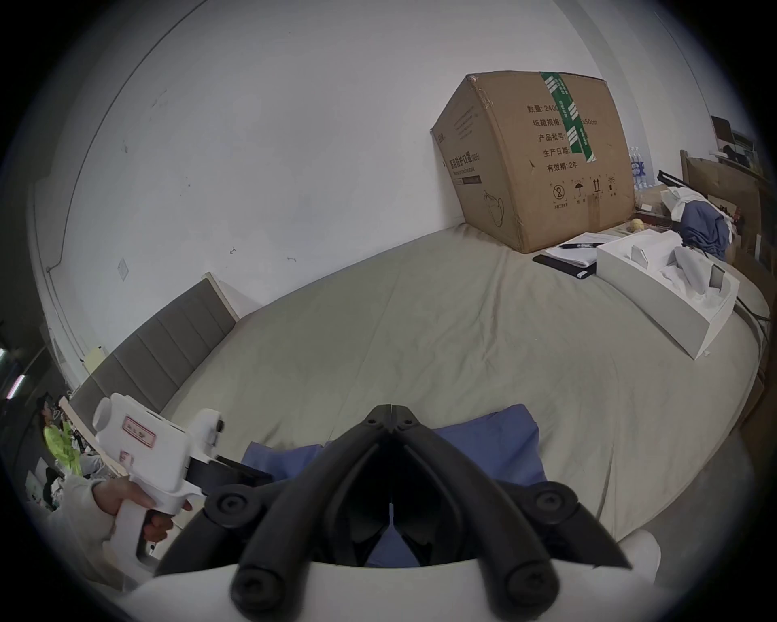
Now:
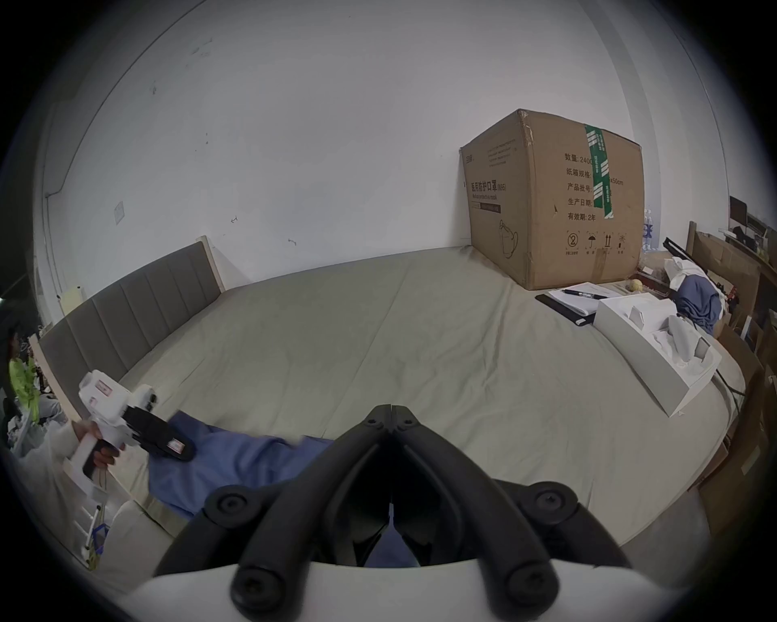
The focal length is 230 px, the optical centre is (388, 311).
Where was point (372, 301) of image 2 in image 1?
[372, 298]
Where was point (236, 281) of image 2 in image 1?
[248, 308]
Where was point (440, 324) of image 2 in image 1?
[437, 307]
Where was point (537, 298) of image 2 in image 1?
[534, 259]
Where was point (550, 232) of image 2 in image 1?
[533, 189]
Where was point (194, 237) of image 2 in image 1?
[199, 276]
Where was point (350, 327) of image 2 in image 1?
[352, 328]
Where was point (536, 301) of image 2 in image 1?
[534, 262]
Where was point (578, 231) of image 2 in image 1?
[562, 182]
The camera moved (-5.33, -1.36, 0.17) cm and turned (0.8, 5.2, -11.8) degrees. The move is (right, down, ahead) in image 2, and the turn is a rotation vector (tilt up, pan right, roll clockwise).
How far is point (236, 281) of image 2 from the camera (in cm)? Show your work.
Same point in image 1: (248, 308)
Lens distortion: too large to triangulate
Depth ≈ 123.2 cm
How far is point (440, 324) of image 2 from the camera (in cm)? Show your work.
Same point in image 1: (437, 307)
Lens distortion: small
Without the rotation = (437, 307) rotated by (-0.8, -5.2, 11.8) degrees = (415, 318)
Parallax in x = 415 - 440 = -25 px
Pixels from centre = 415 - 388 = 27 px
Depth = (focal length · move right - pixels from centre · move ahead) / parallax = (230 · (-5.33) - 27 · 0.17) / (-25) = (-1225.9 - 4.59) / (-25) = -1230.49 / (-25) = 49.2 cm
